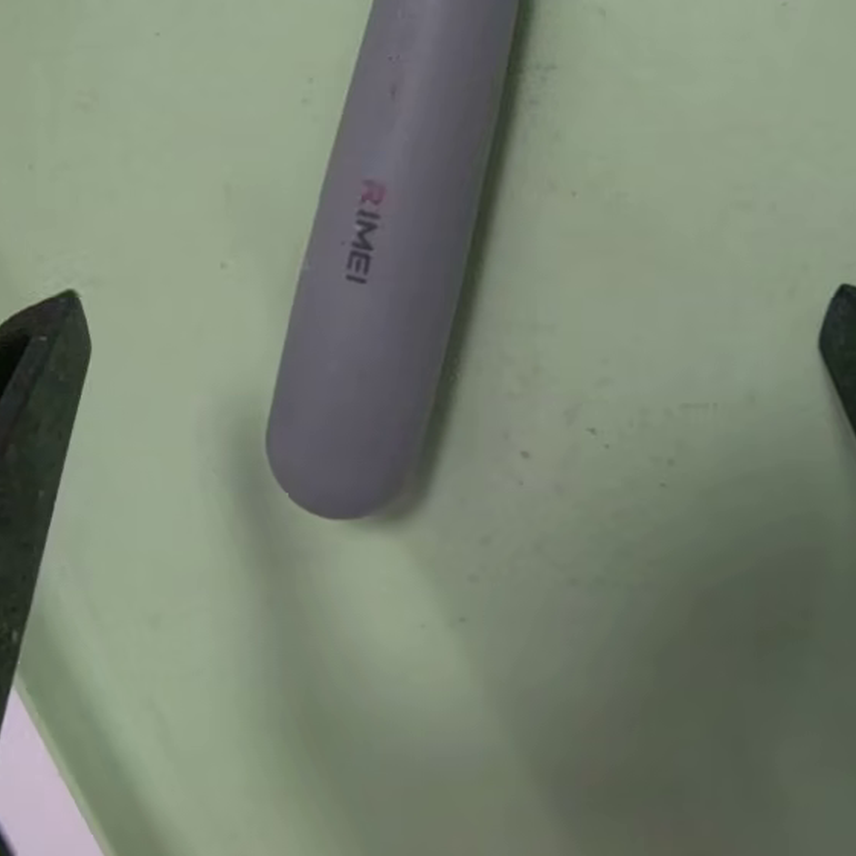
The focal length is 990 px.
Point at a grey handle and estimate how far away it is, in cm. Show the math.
Position in the image: (376, 299)
Opposite edges: (318, 200), (471, 236)
Size in pixels = √((471 - 318)² + (236 - 200)²) = 157 px
True size ≈ 2.1 cm
Distance = focal length · true size / size in pixels = 990 · 2.1 / 157 = 13.2 cm
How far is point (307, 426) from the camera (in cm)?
13.9
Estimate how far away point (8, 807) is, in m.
0.235
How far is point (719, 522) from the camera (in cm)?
13.7
